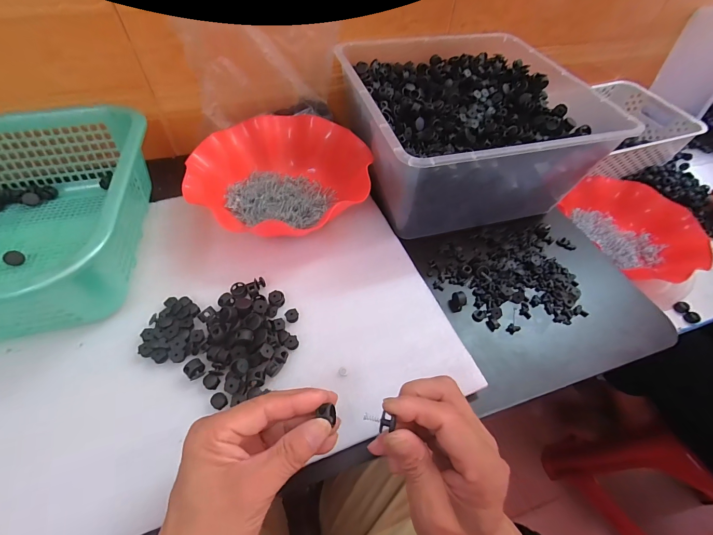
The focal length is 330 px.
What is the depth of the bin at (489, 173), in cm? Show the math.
Edges: (353, 127), (644, 127)
Real size ≈ 41.8 cm
Size in pixels = 644 - 353 = 291 px
Distance from the camera = focal length * real size / size in pixels = 330 * 41.8 / 291 = 47.4 cm
